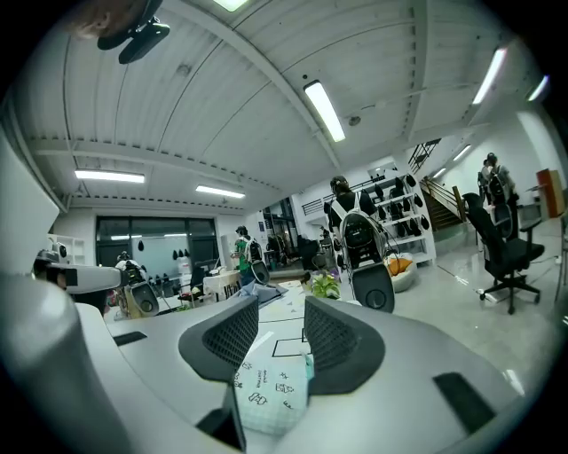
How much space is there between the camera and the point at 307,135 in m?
2.074

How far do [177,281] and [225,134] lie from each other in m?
3.677

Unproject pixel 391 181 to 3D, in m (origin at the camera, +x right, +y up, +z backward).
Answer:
(2.238, 0.996, -2.159)

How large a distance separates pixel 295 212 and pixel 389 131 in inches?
174.46

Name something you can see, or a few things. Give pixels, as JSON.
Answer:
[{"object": "pouch", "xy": [268, 390]}]

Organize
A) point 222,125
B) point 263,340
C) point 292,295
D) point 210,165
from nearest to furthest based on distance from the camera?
point 263,340 < point 292,295 < point 222,125 < point 210,165

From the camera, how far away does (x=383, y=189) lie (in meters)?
2.359

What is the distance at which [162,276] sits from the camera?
274.9 cm

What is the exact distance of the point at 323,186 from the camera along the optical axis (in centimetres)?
567.8

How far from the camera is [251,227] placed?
5.245m

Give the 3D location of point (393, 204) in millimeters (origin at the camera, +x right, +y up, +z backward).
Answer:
(2198, 512, -2137)

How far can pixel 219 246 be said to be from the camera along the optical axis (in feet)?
13.698

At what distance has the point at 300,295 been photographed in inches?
37.62

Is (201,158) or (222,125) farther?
(201,158)

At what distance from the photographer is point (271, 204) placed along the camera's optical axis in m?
4.451

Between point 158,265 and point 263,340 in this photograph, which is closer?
point 263,340

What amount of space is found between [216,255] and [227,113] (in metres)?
3.944

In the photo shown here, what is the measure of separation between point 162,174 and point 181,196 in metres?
1.050
